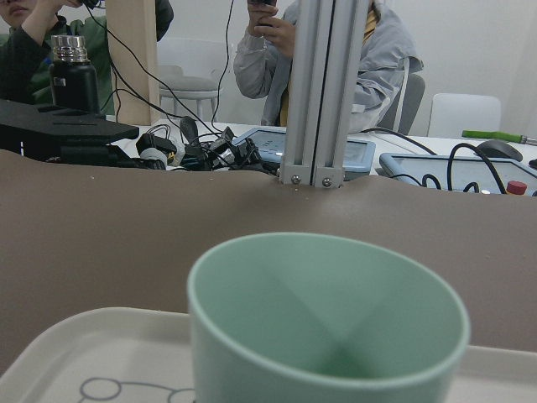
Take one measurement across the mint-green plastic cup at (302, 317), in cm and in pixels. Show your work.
Physical size ≈ 8.6 cm
Opposite edges: (191, 317), (467, 317)
Size in the image = 467 − 191 = 276 px
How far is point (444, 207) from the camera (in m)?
0.401
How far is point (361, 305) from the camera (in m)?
0.156
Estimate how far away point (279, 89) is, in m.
1.285
